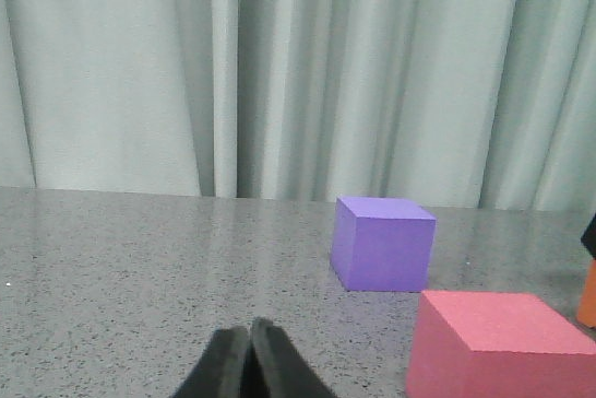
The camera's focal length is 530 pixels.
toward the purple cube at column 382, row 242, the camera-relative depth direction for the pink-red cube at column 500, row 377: farther
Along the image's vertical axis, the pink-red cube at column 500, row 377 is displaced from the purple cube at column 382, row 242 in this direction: down.
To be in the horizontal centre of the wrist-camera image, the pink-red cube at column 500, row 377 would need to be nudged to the left.
